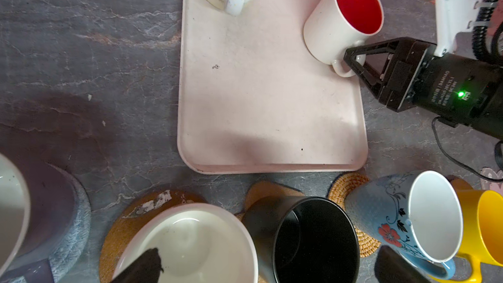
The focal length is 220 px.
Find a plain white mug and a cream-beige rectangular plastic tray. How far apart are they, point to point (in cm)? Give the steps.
Plain white mug: pixel (349, 6), depth ≈ 32.4 cm
Cream-beige rectangular plastic tray: pixel (271, 114), depth ≈ 29.9 cm
Offset across the image ≈ 19.1 cm
Depth offset = 32.4 - 29.9 = 2.5 cm
Total distance = sqrt(offset across the image^2 + depth offset^2) = sqrt(19.1^2 + 2.5^2) = 19.3 cm
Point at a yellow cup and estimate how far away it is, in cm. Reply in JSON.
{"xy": [479, 247], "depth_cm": 25.1}
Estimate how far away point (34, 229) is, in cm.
12.8
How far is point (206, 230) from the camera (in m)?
0.21
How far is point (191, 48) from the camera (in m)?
0.28
